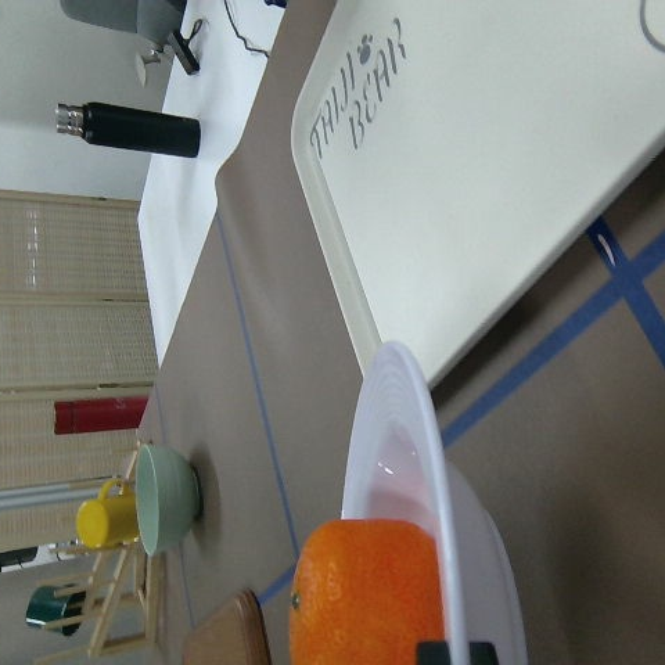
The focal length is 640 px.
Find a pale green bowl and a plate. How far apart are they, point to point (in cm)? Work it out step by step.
Pale green bowl: pixel (168, 485), depth ≈ 75.1 cm
Plate: pixel (398, 474), depth ≈ 26.4 cm
Offset in the image plane ≈ 29.9 cm
Depth offset = 75.1 - 26.4 = 48.7 cm
Straight-line distance = sqrt(offset in the image plane^2 + depth offset^2) = sqrt(29.9^2 + 48.7^2) = 57.1 cm
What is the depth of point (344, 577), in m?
0.190
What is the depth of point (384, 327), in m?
0.410
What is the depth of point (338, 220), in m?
0.462
